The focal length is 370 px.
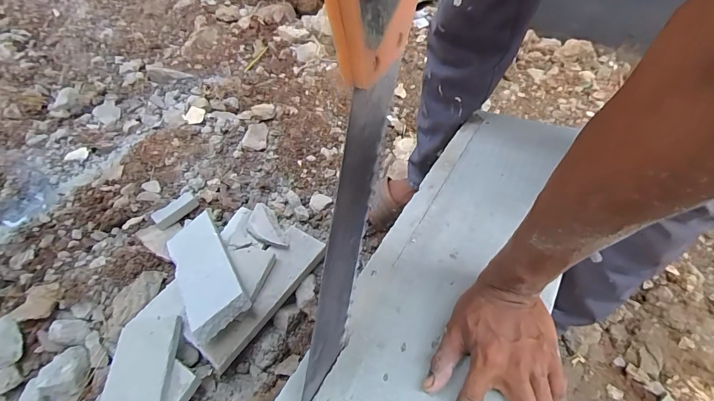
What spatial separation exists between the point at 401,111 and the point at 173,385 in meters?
0.846

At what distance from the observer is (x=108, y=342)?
64.8cm

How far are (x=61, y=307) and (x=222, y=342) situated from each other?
1.093ft

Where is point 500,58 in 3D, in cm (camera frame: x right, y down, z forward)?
(20.8, -20.6, 52.9)

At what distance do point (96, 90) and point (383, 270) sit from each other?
1177mm

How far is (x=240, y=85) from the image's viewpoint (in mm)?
1135

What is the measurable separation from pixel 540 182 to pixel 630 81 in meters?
0.305

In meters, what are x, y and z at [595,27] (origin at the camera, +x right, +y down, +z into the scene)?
(0.720, -0.522, 1.103)

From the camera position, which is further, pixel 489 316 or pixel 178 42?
pixel 178 42

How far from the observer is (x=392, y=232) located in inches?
18.60

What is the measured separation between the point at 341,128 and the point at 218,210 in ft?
1.315

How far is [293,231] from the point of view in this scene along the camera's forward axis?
2.583 ft

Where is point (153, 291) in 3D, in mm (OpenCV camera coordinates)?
(-399, 178, 717)

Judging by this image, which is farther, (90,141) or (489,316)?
(90,141)

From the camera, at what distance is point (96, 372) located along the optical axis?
0.624 meters

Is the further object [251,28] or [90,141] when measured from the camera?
[251,28]

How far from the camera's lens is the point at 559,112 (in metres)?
0.962

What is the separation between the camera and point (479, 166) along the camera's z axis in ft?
1.752

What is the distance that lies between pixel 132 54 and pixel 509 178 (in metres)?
1.293

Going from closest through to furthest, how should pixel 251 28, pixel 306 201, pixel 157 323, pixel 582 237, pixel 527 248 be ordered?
1. pixel 582 237
2. pixel 527 248
3. pixel 157 323
4. pixel 306 201
5. pixel 251 28

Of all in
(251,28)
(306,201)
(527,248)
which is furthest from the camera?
(251,28)

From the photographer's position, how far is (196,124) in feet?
3.357

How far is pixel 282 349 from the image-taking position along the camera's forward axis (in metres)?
0.662
